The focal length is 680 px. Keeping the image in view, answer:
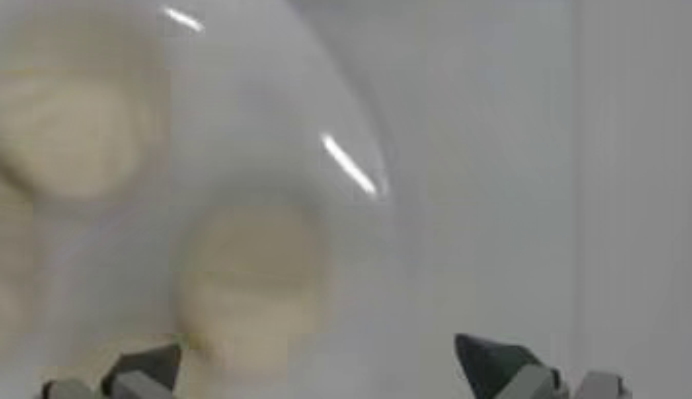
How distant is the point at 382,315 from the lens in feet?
1.211

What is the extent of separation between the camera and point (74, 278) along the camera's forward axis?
0.940 ft

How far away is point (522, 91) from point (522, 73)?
1.3cm

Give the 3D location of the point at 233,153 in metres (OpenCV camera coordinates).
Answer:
(-0.057, -0.023, 0.334)

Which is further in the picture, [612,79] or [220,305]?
[612,79]

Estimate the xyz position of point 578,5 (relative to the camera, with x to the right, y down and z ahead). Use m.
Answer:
(0.170, -0.143, 0.511)

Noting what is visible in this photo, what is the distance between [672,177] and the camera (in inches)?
17.79

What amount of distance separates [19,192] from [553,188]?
0.354 meters

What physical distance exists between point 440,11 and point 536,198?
144 mm

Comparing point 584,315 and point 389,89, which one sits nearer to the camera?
point 389,89

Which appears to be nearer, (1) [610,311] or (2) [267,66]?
(2) [267,66]

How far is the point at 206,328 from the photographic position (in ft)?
1.011

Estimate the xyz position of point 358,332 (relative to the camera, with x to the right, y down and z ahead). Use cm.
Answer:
(0.6, 7.0, 36.2)

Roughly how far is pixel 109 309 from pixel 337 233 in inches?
4.82

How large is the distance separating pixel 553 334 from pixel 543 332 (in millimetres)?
10

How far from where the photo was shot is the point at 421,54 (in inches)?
16.49

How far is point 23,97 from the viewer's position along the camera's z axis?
0.824 ft

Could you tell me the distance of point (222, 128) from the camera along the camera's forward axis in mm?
330

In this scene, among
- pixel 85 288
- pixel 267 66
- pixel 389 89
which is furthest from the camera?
pixel 389 89

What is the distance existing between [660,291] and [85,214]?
1.186ft

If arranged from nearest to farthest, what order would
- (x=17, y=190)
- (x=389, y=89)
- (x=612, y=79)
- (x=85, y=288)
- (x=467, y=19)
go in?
(x=17, y=190) → (x=85, y=288) → (x=389, y=89) → (x=467, y=19) → (x=612, y=79)

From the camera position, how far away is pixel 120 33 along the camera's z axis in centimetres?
28.5

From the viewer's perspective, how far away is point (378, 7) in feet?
1.315
